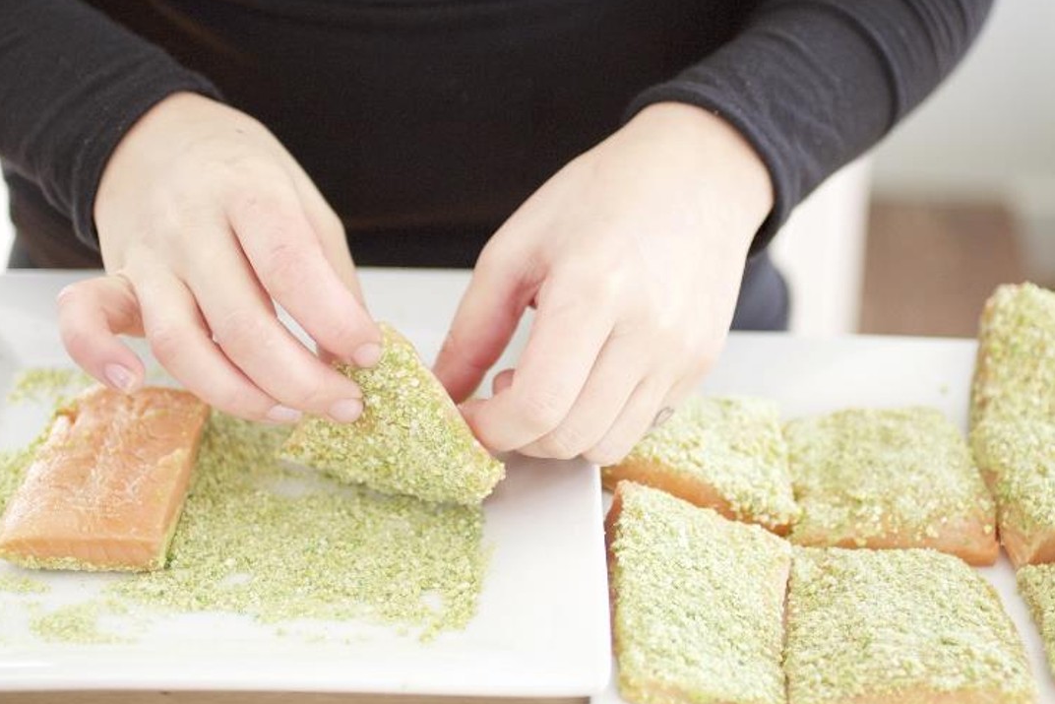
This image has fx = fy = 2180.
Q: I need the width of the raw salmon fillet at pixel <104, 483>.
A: 7.3 cm
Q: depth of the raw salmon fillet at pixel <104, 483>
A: 89.9 cm
